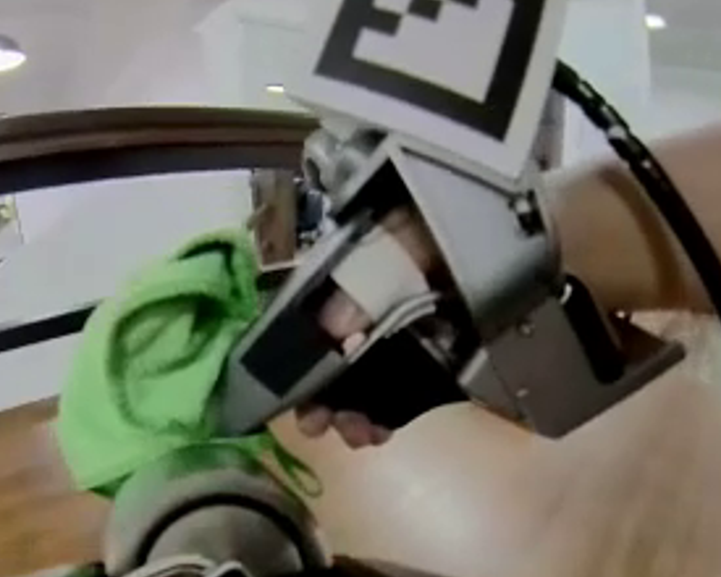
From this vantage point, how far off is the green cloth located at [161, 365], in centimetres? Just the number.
11.6
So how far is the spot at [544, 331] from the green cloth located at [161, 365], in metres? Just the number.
0.121
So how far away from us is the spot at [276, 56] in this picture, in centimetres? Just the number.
346.9
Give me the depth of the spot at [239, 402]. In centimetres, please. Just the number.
12.5
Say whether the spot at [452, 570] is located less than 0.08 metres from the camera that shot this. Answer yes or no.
No.
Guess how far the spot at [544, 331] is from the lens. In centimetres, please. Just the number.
12.4
